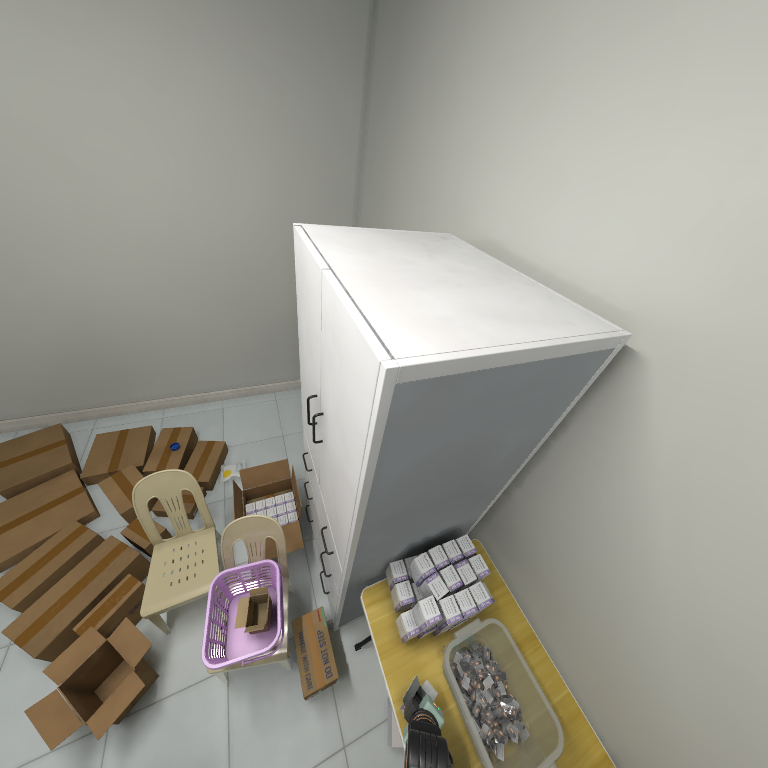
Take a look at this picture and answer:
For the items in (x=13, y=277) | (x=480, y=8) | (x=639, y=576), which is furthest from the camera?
(x=13, y=277)

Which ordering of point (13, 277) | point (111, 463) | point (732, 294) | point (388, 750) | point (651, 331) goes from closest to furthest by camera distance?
point (732, 294)
point (651, 331)
point (388, 750)
point (13, 277)
point (111, 463)

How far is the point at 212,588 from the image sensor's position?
102.2 cm

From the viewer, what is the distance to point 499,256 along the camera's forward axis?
2.881ft

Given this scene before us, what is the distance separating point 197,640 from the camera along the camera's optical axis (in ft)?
4.246

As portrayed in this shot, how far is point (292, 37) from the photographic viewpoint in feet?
4.220

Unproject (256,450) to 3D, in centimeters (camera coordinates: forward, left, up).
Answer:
(206.8, 91.9, -48.0)

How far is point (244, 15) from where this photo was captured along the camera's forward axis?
47.21 inches

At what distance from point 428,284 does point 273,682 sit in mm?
1718

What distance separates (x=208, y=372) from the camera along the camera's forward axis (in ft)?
7.147

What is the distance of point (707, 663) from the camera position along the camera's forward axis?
56.5 cm

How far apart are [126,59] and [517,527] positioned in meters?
2.345

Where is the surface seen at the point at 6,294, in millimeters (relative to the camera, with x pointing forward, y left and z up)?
(1469, 1934, 459)

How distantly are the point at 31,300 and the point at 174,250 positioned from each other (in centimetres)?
76.1

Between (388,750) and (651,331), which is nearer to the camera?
(651,331)

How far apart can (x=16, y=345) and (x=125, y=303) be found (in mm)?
614

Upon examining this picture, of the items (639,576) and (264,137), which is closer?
(639,576)

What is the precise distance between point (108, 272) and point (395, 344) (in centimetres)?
200.4

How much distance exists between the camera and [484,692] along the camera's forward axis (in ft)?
2.578

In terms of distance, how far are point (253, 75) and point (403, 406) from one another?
1.815 meters

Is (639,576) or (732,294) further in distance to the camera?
(639,576)

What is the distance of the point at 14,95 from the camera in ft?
3.655

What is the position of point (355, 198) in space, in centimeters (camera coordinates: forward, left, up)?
(180.0, 17.9, 116.4)
